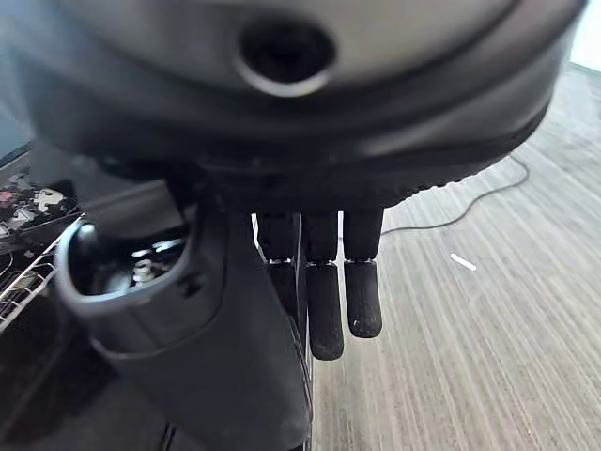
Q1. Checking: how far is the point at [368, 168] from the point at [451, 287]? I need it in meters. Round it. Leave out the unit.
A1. 0.70

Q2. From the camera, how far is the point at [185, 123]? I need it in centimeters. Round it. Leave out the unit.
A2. 5

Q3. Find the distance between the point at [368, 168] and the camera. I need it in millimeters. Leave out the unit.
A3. 57

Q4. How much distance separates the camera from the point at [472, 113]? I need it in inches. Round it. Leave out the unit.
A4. 2

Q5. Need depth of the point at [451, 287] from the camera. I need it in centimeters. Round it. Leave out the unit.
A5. 65

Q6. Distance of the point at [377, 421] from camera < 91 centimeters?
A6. yep

